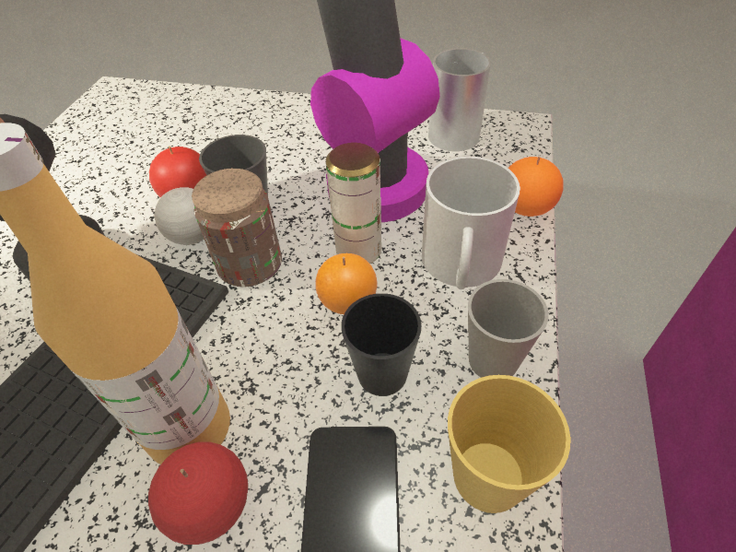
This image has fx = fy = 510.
point 204,435-to-jar at 238,227 depth gap (mm) = 75
range to the can at 356,199 (mm) = 502
point 67,58 depth beyond the ball at 178,217 (mm) = 1709
camera range to the mug at 460,99 (mm) = 655
